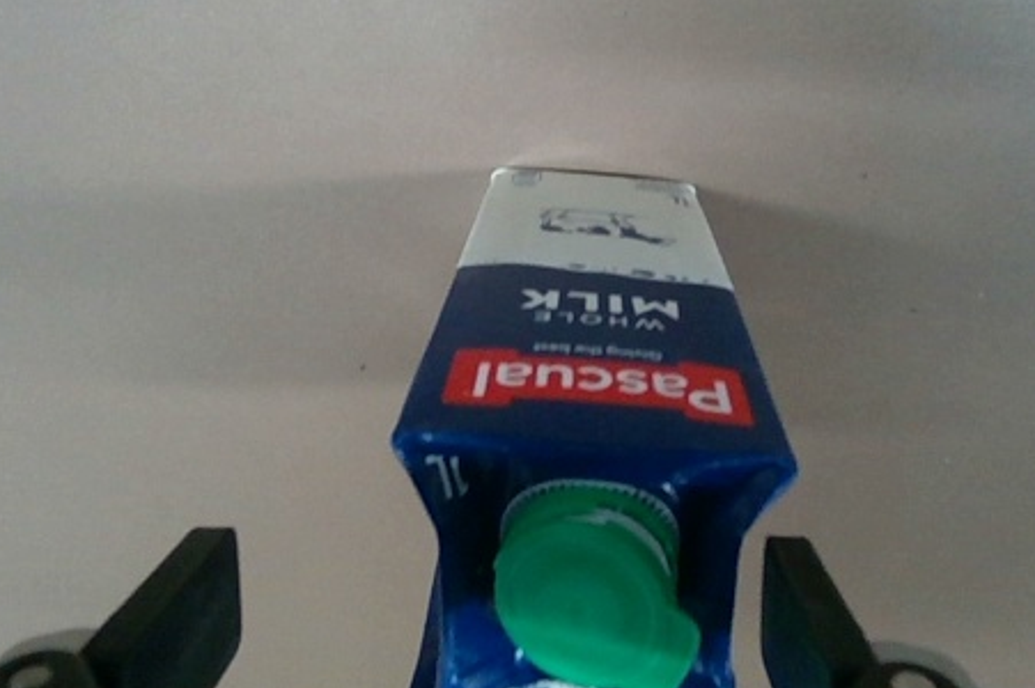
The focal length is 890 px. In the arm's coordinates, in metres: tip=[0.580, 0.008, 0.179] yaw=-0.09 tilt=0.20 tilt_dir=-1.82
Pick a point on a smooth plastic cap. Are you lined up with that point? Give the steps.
Smooth plastic cap: at (588, 549)
Where the gripper would land: (502, 584)
Error right in the image ≈ 0.016 m
Error up in the image ≈ 0.019 m
Image right, in the arm's axes = (cos(yaw), sin(yaw)) = (cos(-0.09), sin(-0.09)) = (0.996, -0.090)
Image up, in the arm's axes = (-sin(yaw), cos(yaw)) = (0.090, 0.996)
Move = error right * image right + error up * image up = 0.016 * (0.996, -0.090) + 0.019 * (0.090, 0.996) = (0.018, 0.017) m
New position = tip + move = (0.580, 0.008) + (0.018, 0.017) = (0.598, 0.025) m
Distance to move = sqrt(0.018^2 + 0.017^2) = 0.025 m
Lined up (within 0.02 m)? 0.025 >= 0.02, so no
